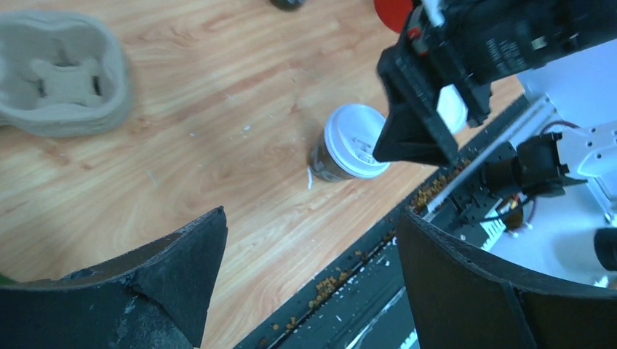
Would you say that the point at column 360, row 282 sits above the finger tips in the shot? No.
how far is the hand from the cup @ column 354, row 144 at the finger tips Roughly 210 mm.
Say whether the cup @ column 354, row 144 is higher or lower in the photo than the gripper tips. Higher.
